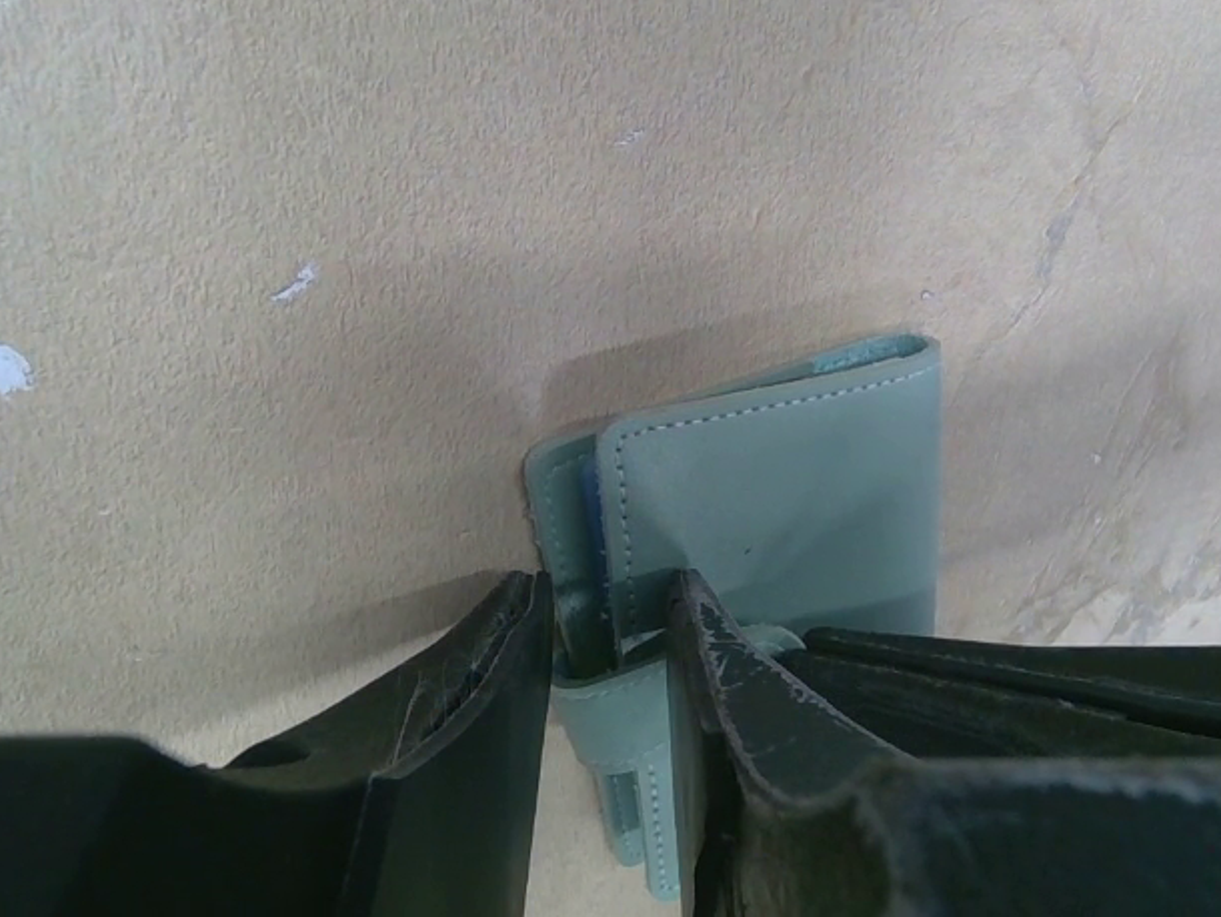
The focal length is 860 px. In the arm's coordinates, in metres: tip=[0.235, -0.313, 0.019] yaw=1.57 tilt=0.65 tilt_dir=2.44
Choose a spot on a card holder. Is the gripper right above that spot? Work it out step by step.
Card holder: pixel (793, 499)
Where the gripper would land: (606, 590)
Gap right in the picture ~ 0.035 m
Gap up in the picture ~ 0.012 m
Picture right, in the arm's axes = (cos(yaw), sin(yaw)) = (cos(1.57), sin(1.57)) = (0.001, 1.000)
Picture up, in the arm's axes = (-sin(yaw), cos(yaw)) = (-1.000, 0.001)
Move = gap right * picture right + gap up * picture up = 0.035 * (0.001, 1.000) + 0.012 * (-1.000, 0.001) = (-0.012, 0.035) m
New position = tip + move = (0.235, -0.313) + (-0.012, 0.035) = (0.223, -0.278) m
Length of the move = sqrt((-0.012)**2 + 0.035**2) = 0.037 m
Lined up (within 0.02 m)? 0.037 >= 0.02, so no
